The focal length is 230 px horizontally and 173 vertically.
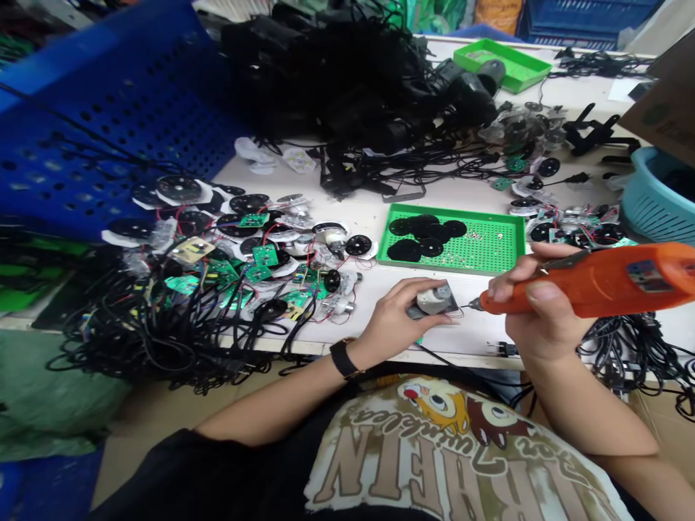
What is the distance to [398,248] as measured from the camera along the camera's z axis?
1.305 ft

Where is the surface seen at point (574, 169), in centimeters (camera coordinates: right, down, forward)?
(50.2, -27.7, 41.1)

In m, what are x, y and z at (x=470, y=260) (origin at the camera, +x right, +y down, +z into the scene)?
(0.208, -0.001, 0.363)

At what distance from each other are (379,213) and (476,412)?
1.337ft

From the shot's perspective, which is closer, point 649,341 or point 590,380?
point 590,380

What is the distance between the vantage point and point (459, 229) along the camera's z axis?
0.39 m

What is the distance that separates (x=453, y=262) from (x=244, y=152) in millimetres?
485

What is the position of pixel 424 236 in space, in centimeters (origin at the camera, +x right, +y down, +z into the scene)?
(13.2, -5.6, 38.8)

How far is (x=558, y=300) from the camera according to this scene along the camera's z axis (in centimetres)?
11.0

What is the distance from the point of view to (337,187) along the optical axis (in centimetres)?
46.5

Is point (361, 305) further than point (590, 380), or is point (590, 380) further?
point (361, 305)

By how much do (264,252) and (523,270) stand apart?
342 mm

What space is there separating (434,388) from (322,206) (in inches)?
17.18

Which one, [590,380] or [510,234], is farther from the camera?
[510,234]

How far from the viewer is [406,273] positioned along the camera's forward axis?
1.256 feet

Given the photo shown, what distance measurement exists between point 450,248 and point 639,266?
31.3 centimetres

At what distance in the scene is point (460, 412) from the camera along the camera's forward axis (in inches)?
7.88

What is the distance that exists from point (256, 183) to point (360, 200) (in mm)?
224

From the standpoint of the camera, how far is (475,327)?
0.32 meters

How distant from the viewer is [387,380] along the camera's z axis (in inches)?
11.98

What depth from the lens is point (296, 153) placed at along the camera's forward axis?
1.648ft
